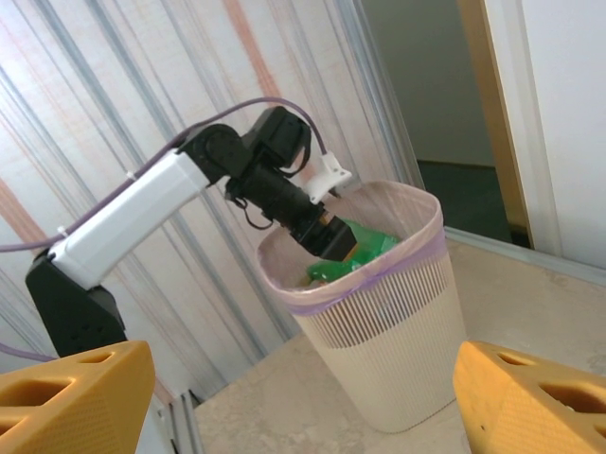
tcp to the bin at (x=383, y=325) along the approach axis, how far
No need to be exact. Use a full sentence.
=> Ignoring sideways offset, the bin at (x=383, y=325) is ahead of the fingertips along the gripper's axis by 27 centimeters.
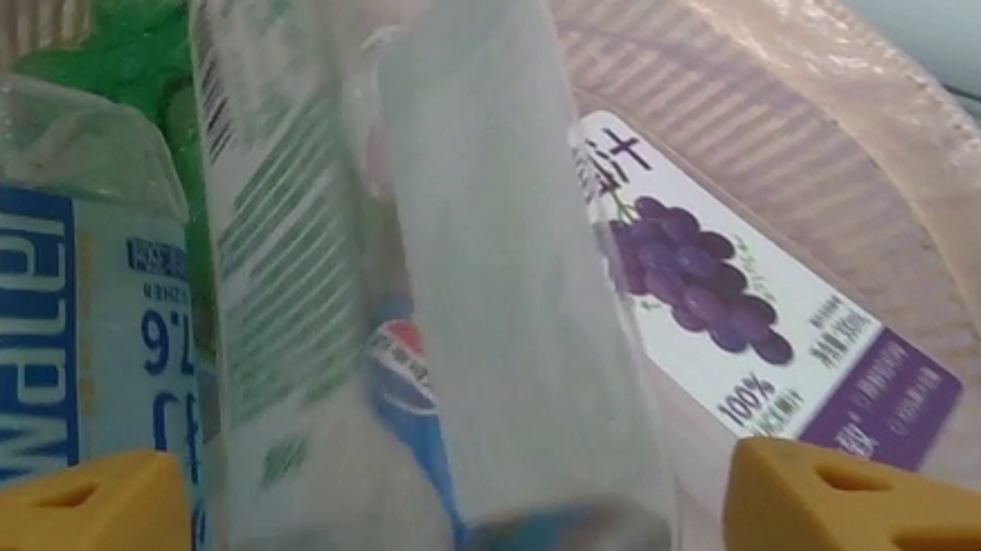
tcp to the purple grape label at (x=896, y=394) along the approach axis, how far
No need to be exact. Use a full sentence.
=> Ignoring sideways offset, the purple grape label at (x=896, y=394) is ahead of the fingertips along the gripper's axis by 6 centimeters.
